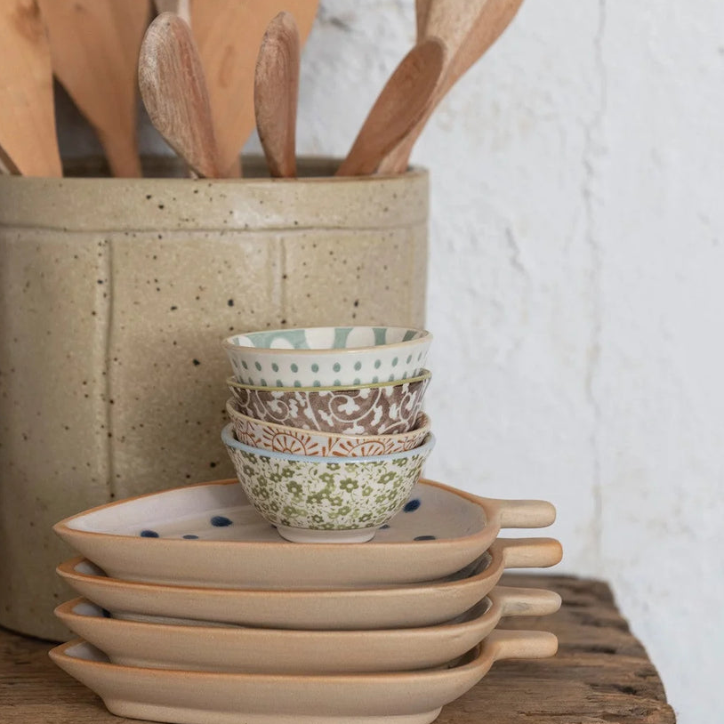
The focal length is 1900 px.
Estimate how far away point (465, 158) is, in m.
0.849
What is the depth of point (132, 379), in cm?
74.3
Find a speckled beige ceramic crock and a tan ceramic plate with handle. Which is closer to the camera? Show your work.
Speckled beige ceramic crock: pixel (154, 330), depth ≈ 73.9 cm
Tan ceramic plate with handle: pixel (296, 689), depth ≈ 65.7 cm
Comparison: 65.7 < 73.9
Closer to the camera: tan ceramic plate with handle
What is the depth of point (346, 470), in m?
0.668
